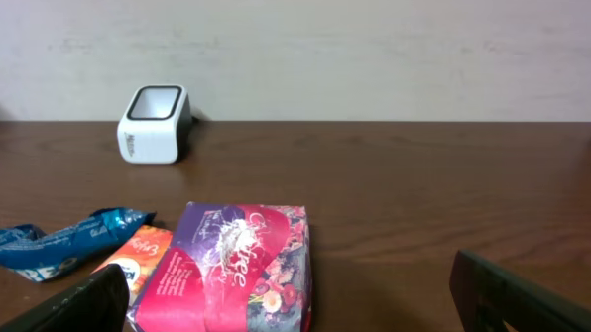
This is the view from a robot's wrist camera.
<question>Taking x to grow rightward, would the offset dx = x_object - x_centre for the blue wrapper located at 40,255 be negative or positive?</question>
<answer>negative</answer>
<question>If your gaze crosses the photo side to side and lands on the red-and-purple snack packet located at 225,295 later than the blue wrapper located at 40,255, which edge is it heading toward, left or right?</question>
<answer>right</answer>
